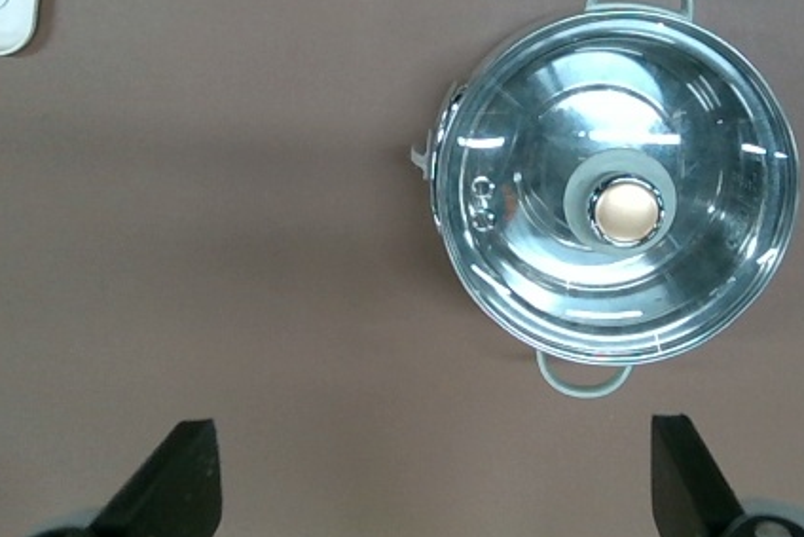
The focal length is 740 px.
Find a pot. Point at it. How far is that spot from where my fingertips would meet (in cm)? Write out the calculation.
Where the fingertips would meet: at (436, 429), depth: about 16.4 cm
Pot: at (613, 169), depth: about 45.4 cm
Ahead = object depth - fingertip depth = 45.4 - 16.4 = 29.0 cm
Right of the fingertips: about 9.0 cm
Down from the fingertips: about -5.5 cm
Total distance = sqrt(ahead^2 + right^2 + down^2) = sqrt(29.0^2 + 9.0^2 + (-5.5)^2) = 30.9 cm
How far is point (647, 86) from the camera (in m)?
0.548
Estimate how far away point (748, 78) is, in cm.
47.4
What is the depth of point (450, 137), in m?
0.503
